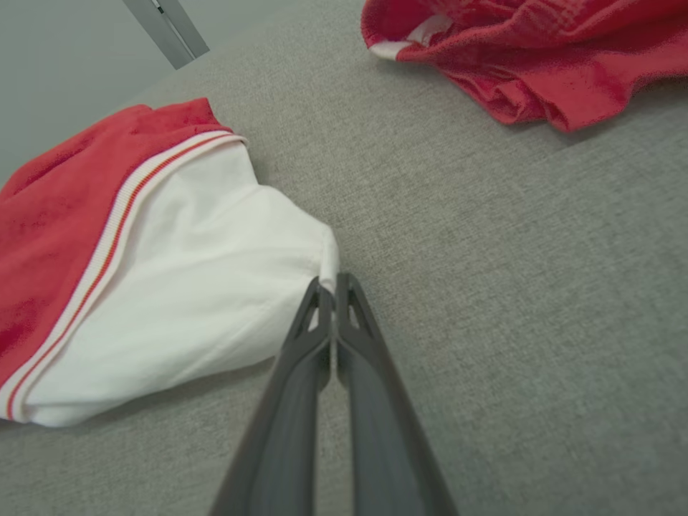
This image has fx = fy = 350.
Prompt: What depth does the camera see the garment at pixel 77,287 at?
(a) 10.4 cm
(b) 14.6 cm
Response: (b) 14.6 cm

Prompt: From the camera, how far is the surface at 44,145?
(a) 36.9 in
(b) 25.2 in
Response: (b) 25.2 in

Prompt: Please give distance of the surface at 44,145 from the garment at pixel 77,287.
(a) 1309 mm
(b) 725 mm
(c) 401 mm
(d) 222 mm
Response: (b) 725 mm

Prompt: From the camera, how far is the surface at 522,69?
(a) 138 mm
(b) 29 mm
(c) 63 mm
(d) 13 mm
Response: (a) 138 mm

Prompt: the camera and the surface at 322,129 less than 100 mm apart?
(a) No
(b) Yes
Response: (a) No

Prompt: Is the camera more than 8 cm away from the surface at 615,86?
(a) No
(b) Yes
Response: (b) Yes

